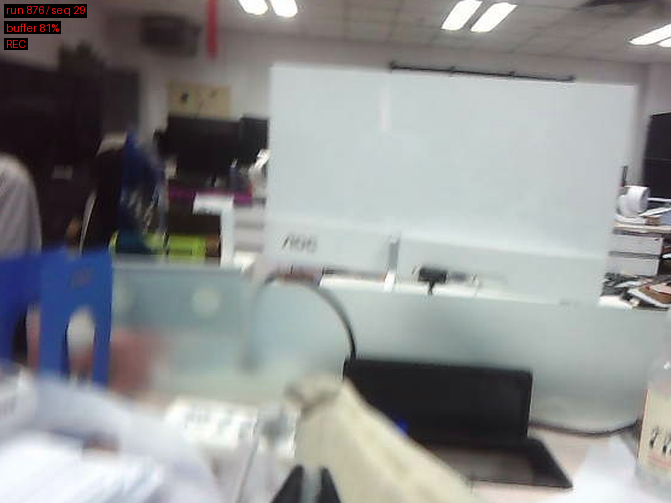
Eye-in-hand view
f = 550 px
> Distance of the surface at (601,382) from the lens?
69 centimeters
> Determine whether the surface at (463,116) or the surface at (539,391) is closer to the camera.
the surface at (539,391)
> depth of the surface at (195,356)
70 centimeters
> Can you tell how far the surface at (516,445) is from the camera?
64 centimeters
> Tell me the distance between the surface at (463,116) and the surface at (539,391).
40 centimeters
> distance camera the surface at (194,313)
69 centimeters
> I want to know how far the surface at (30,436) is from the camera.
44 centimeters
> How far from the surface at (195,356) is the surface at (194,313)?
6 centimeters
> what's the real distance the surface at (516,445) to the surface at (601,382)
15 centimeters
